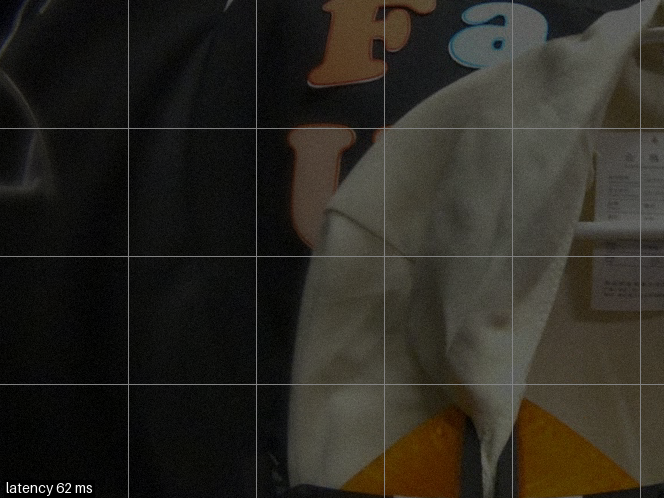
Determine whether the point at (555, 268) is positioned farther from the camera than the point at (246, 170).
no
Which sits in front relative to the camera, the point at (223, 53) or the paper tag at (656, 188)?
paper tag at (656, 188)
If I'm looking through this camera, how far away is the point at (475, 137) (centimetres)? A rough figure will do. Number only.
12
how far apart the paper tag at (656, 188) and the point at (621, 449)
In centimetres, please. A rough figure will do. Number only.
13
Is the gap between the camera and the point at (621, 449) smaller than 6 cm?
no
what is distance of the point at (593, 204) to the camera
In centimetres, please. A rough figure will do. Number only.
11
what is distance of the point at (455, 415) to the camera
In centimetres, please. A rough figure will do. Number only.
11
